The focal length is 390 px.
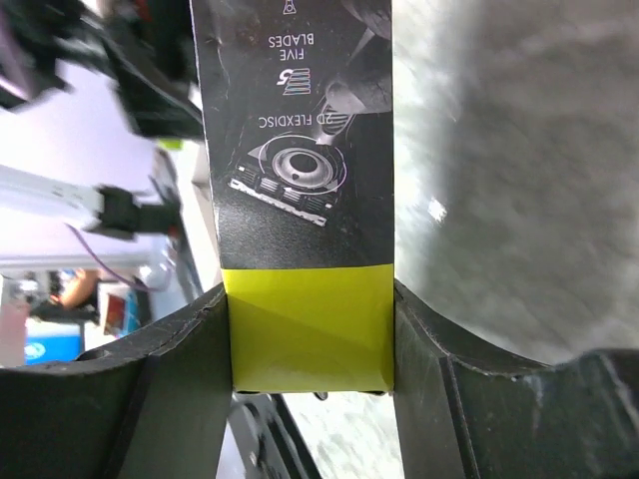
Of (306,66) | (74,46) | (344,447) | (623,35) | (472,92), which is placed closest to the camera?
(306,66)

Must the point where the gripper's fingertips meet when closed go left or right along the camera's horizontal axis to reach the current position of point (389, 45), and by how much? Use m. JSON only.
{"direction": "right", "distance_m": 0.022}

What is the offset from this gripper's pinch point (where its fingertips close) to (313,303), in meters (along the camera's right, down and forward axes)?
(0.001, 0.001, -0.031)

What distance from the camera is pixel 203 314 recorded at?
98mm

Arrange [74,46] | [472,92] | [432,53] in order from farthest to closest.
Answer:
[74,46], [432,53], [472,92]

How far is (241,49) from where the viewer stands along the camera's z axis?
0.107 m

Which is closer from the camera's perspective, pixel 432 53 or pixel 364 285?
pixel 364 285

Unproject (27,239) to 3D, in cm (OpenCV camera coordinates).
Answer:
(-69.4, 0.6, 89.8)

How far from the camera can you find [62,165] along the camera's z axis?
2.898 ft

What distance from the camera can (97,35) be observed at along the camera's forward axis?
0.285 metres

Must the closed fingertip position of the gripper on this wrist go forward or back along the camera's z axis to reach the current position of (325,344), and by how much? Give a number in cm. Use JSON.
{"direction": "back", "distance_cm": 3.0}

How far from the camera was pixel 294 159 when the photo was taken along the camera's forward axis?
113mm

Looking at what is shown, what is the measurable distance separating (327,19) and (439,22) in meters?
0.131

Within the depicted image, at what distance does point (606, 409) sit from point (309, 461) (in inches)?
13.17

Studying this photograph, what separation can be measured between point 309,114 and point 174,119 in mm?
265

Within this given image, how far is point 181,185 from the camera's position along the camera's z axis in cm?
58.0

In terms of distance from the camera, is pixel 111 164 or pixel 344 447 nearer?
pixel 344 447

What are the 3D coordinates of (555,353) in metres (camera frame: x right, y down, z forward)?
(0.091, 0.046, 0.154)

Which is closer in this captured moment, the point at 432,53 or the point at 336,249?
the point at 336,249

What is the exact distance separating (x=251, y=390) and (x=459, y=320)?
125mm

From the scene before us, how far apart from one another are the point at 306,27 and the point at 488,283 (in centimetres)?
13.5

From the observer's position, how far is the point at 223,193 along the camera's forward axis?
115 millimetres

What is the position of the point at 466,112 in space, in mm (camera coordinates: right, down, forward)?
(69, -62, 192)

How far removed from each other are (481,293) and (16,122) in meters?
0.980

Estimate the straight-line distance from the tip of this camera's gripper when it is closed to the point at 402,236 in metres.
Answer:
0.095

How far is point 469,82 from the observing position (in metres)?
0.190

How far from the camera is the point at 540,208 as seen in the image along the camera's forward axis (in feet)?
0.525
